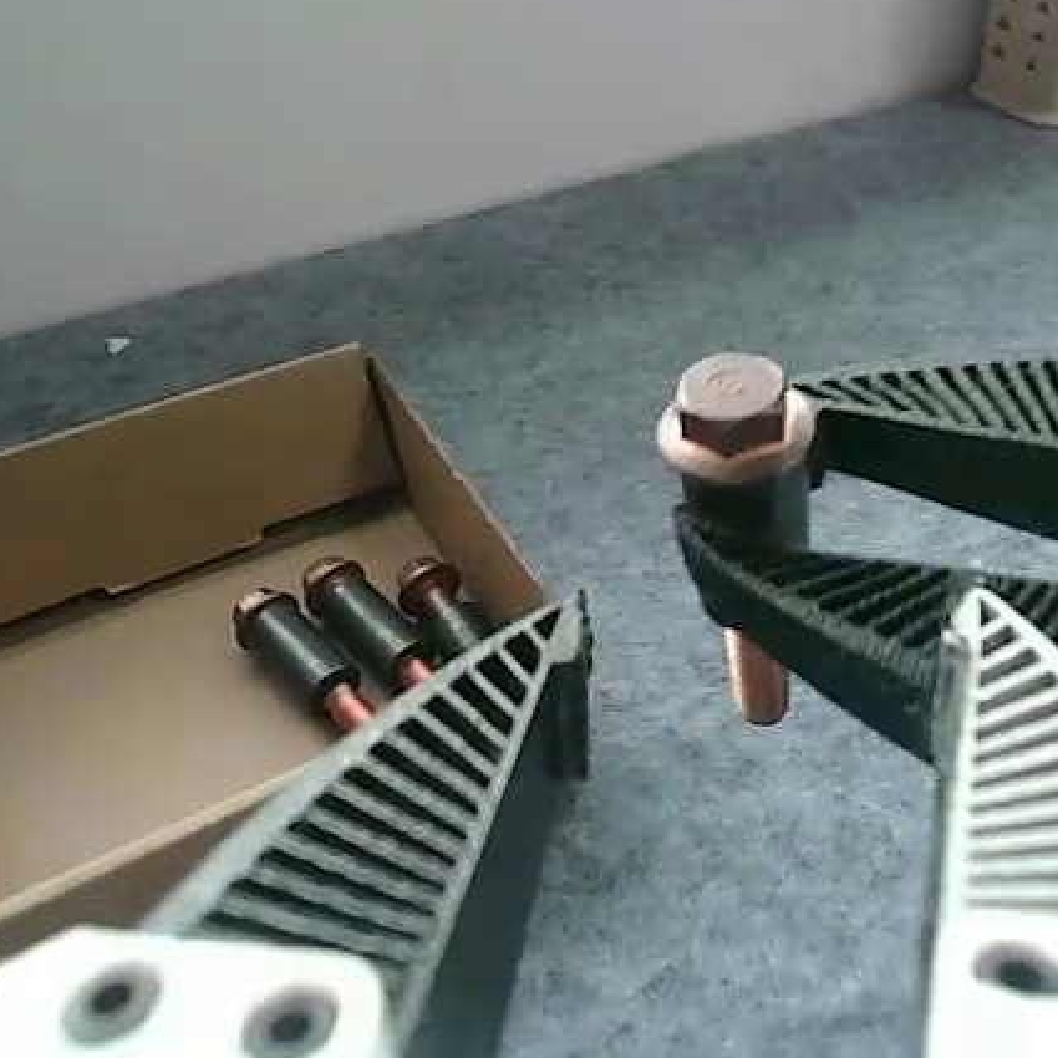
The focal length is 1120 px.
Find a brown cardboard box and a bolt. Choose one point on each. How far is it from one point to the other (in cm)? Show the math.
Brown cardboard box: at (78, 723), depth ≈ 31.4 cm
Bolt: at (730, 392), depth ≈ 14.7 cm
Gap in the image plane ≈ 18.5 cm
Depth gap = 31.4 − 14.7 = 16.7 cm
Straight-line distance = √(gap in the image plane² + depth gap²) = √(18.5² + 16.7²) = 24.9 cm
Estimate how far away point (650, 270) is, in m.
0.52
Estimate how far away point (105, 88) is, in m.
0.44
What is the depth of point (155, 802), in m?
0.30
